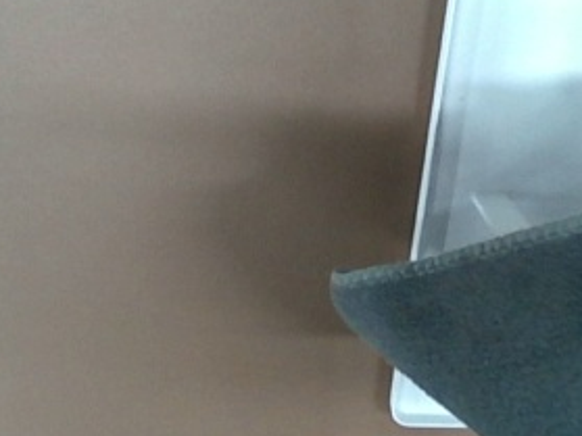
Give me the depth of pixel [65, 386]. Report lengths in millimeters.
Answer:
389 millimeters
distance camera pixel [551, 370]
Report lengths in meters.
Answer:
0.230 meters
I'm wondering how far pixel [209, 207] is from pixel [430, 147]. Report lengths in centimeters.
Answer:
9.8 centimeters
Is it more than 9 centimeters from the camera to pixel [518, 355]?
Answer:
Yes
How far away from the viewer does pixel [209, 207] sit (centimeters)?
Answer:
35.3 centimeters
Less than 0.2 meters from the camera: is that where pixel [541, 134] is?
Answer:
No
